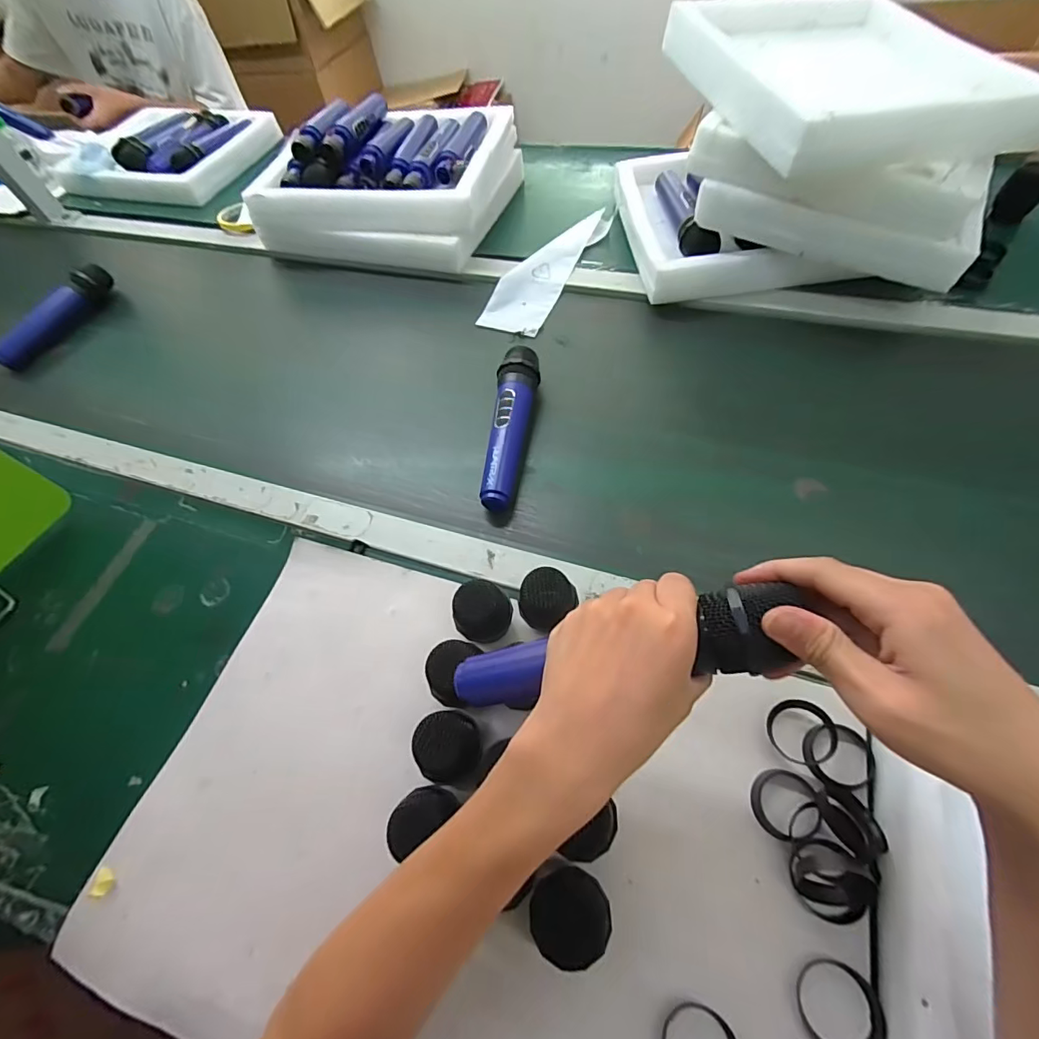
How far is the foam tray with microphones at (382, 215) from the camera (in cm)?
76.3
